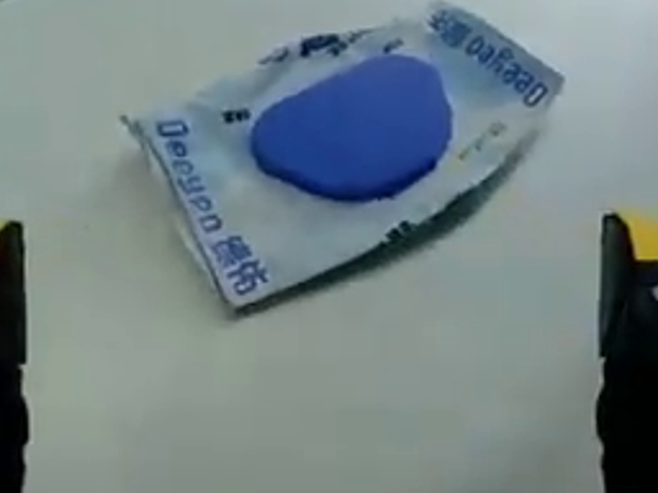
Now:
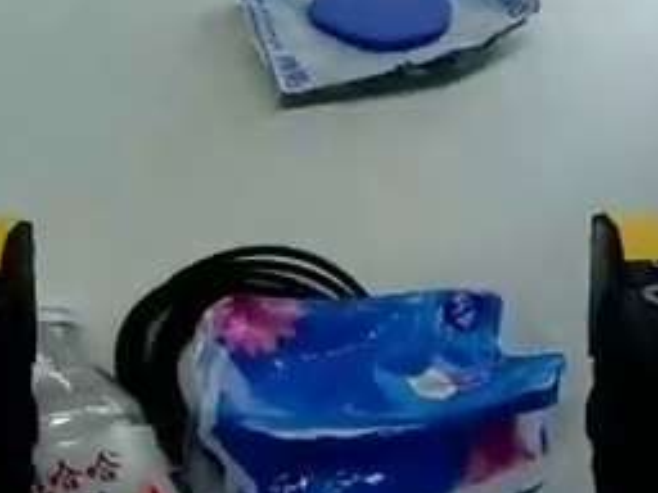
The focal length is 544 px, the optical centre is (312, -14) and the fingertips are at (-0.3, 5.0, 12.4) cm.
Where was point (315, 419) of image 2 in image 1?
out of view
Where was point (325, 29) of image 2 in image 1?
[279, 177]
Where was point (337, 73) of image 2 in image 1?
[305, 257]
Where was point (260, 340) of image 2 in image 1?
out of view
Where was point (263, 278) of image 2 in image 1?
out of view
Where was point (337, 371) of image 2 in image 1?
out of view
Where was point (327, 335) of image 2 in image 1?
out of view
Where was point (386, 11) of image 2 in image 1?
[363, 133]
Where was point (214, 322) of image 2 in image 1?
out of view
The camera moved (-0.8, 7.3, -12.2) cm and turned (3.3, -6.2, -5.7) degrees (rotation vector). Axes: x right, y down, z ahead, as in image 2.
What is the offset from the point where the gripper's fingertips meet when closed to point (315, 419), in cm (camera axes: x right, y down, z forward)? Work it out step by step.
Match in image 1: out of view, so can't triangulate
Depth: about 13.0 cm
Right of the camera: about 0.1 cm
Down from the camera: about 13.6 cm
From the fingertips = (right, down, depth) - fingertips = (0.1, 13.6, 13.0) - (-0.3, 5.0, 12.4) = (0.4, 8.6, 0.6) cm
Is that point where the fingertips would close? no
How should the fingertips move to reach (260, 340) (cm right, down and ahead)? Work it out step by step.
Match in image 1: out of view, so can't triangulate
Depth: about 16.9 cm
Right of the camera: about -1.9 cm
Down from the camera: about 13.1 cm
From the fingertips = (right, down, depth) - fingertips = (-1.9, 13.1, 16.9) - (-0.3, 5.0, 12.4) = (-1.6, 8.1, 4.5) cm
Is that point where the fingertips would close? no
